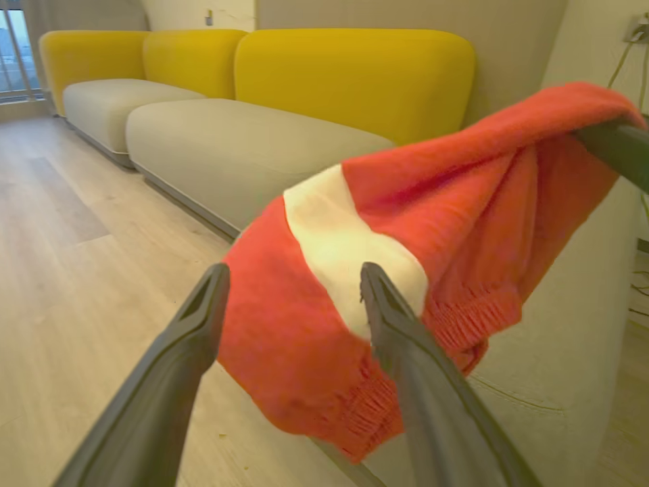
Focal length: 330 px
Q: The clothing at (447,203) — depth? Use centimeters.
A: 13.6 cm.
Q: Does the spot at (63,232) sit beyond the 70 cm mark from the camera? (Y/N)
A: Y.
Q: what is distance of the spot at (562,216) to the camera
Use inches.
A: 6.0 in.
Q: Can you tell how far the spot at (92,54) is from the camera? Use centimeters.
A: 218.8 cm.
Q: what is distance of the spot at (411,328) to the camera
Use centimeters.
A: 8.1 cm.
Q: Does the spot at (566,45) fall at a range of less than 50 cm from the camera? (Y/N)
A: N.
